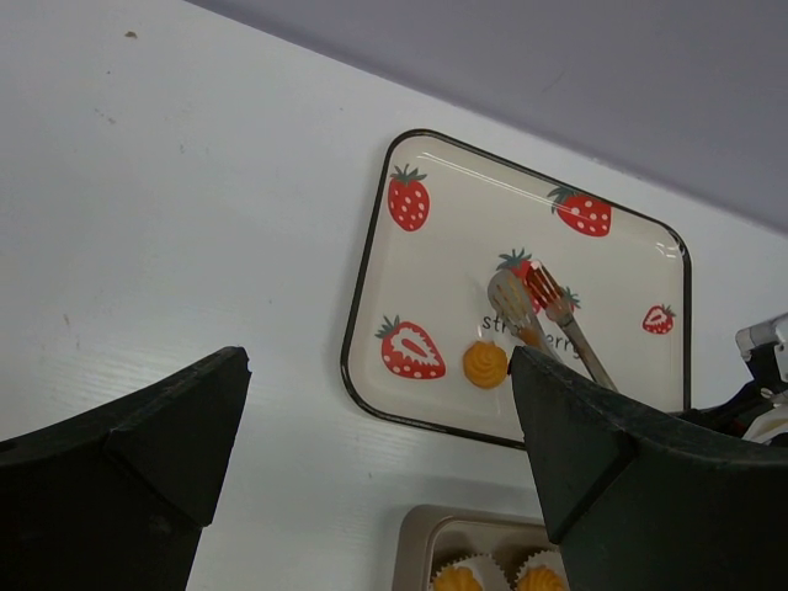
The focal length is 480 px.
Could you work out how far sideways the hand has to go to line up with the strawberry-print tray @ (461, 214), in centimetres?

6.6 to the right

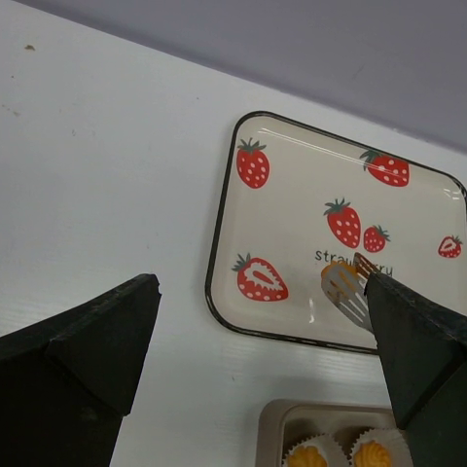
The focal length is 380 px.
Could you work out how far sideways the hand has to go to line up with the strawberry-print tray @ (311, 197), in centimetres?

4.9 to the right

